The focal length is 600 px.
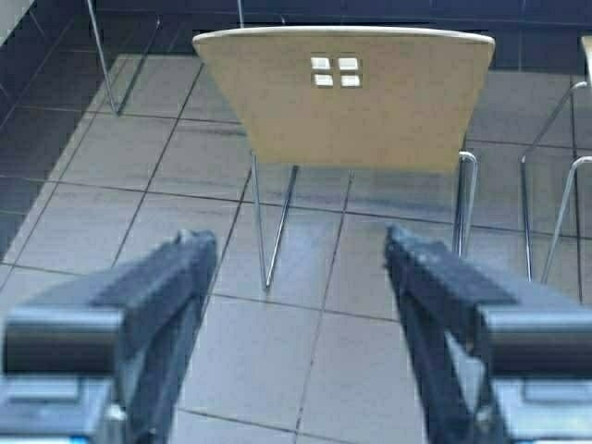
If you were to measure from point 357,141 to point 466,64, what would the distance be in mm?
231

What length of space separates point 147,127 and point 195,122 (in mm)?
144

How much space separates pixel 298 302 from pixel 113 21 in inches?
49.89

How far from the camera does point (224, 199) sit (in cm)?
159.4

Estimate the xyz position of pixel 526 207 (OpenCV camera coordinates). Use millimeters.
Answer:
(497, 4, 1467)

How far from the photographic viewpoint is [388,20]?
1868 mm

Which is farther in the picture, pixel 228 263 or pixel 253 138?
pixel 228 263

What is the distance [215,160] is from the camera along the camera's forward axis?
166.2 centimetres

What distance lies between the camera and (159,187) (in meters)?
1.64

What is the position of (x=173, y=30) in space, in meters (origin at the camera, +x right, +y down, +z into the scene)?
(-0.498, -0.587, 1.994)

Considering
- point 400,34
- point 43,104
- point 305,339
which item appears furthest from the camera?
point 43,104

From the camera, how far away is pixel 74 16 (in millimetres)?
2080

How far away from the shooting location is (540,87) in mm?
1690

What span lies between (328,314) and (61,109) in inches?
42.65

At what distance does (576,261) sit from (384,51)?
0.81 metres

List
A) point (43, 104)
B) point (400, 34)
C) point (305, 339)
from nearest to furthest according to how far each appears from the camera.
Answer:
point (400, 34)
point (305, 339)
point (43, 104)

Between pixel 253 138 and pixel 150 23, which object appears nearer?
pixel 253 138

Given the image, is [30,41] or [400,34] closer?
[400,34]

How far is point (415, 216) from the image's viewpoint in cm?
150.3

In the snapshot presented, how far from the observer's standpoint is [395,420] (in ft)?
4.08

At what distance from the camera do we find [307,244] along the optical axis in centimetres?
149.8

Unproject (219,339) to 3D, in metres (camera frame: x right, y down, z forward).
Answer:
(-0.239, 0.309, 1.385)

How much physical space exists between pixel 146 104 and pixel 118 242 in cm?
48.1
